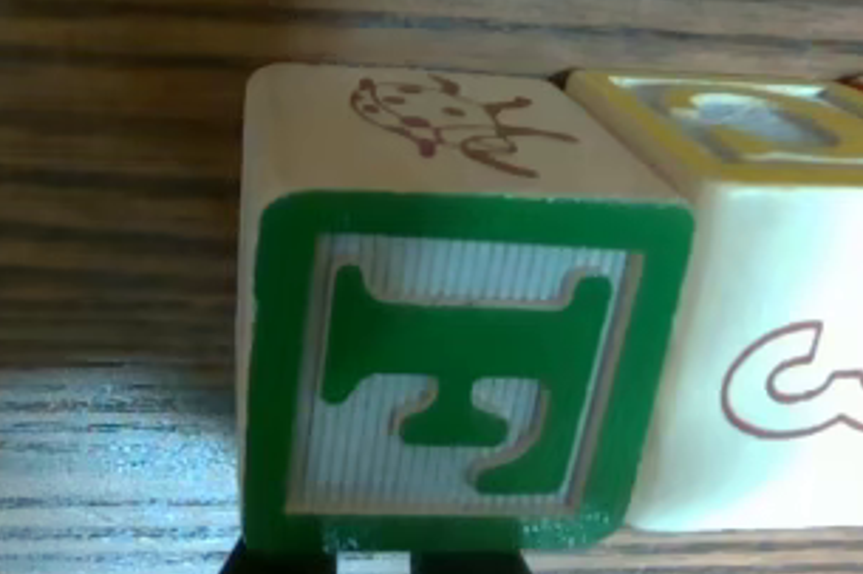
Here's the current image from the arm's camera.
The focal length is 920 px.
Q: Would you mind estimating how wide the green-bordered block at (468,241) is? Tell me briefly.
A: 3.0 cm or so.
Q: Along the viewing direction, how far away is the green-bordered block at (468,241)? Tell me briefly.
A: Close to 6.0 cm.
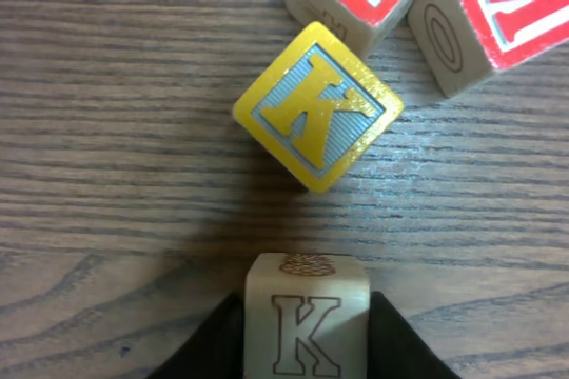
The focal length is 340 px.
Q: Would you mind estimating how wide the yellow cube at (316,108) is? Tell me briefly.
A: 2.9 cm or so.
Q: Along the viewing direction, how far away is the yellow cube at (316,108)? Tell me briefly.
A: Close to 7.9 cm.
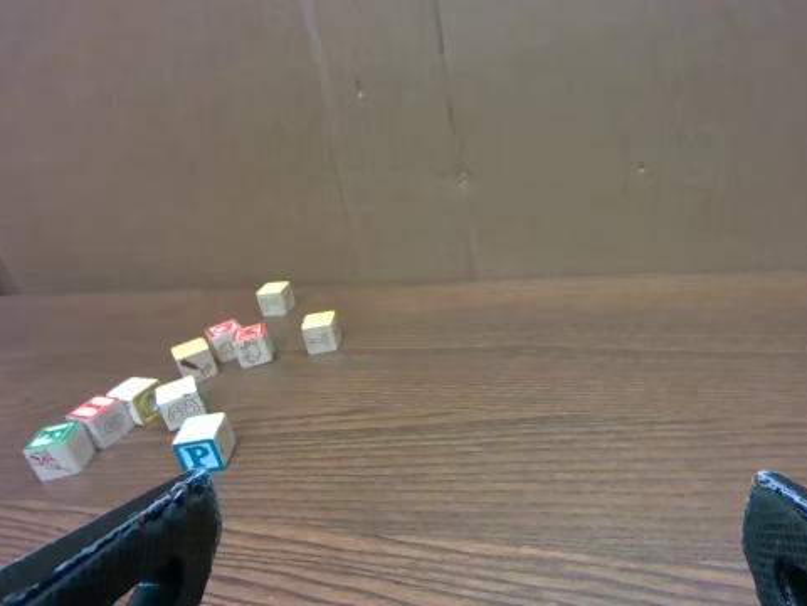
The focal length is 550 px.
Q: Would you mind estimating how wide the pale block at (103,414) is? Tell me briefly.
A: 3.9 cm or so.
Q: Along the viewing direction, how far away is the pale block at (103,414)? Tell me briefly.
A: Close to 43.5 cm.
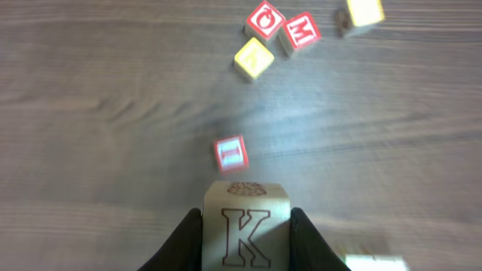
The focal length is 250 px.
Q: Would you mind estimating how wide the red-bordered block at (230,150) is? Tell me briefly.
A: 3.1 cm or so.
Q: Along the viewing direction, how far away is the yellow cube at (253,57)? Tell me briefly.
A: Close to 24.5 cm.
